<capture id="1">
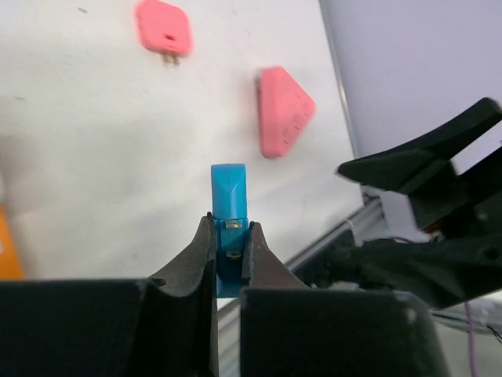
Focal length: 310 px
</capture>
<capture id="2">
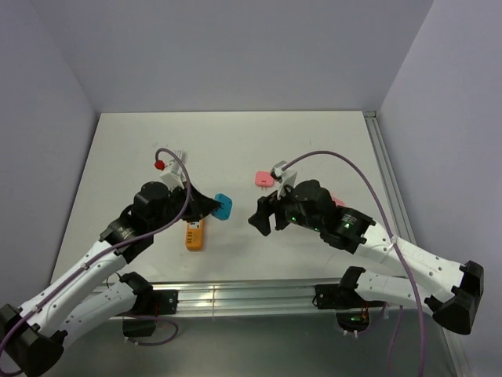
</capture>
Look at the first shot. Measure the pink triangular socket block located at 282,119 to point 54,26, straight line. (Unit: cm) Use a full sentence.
As the crow flies, the pink triangular socket block located at 282,119 to point 54,26 is 30.1 cm.
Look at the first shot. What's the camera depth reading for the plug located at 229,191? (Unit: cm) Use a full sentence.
The estimated depth of the plug located at 229,191 from the camera is 13.6 cm.
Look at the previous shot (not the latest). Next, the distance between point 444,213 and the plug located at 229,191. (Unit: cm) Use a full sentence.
Measured point to point, point 444,213 and the plug located at 229,191 are 19.5 cm apart.
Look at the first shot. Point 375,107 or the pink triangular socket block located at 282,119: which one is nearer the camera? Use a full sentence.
Point 375,107 and the pink triangular socket block located at 282,119 differ in depth, and the closer of them is the pink triangular socket block located at 282,119.
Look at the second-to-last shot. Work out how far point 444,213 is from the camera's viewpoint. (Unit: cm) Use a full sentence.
The camera sees point 444,213 at a depth of 24.1 cm.
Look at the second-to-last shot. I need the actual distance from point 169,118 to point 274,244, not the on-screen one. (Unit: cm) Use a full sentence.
The distance from point 169,118 to point 274,244 is 24.6 cm.
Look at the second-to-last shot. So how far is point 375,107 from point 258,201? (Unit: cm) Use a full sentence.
The vector from point 375,107 to point 258,201 has a length of 44.1 cm.
